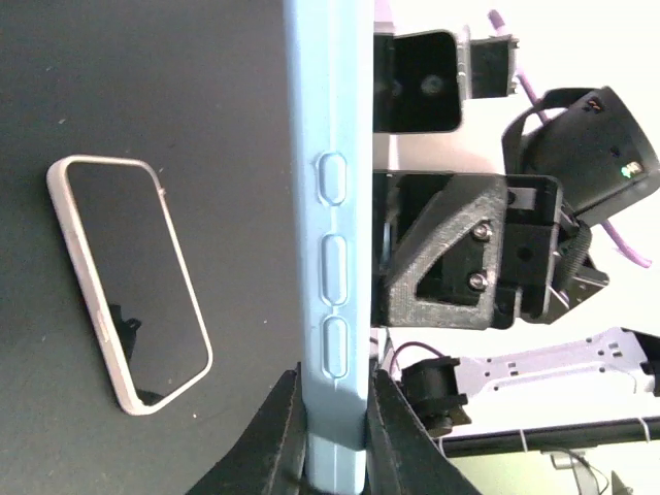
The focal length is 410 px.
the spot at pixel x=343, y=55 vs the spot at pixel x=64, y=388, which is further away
the spot at pixel x=64, y=388
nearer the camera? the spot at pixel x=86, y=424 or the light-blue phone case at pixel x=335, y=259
the light-blue phone case at pixel x=335, y=259
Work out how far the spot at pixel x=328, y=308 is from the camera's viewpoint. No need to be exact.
roughly 7 centimeters
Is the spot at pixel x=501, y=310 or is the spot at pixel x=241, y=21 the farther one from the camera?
the spot at pixel x=241, y=21
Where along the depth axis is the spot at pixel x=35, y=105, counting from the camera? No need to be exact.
roughly 22 centimeters
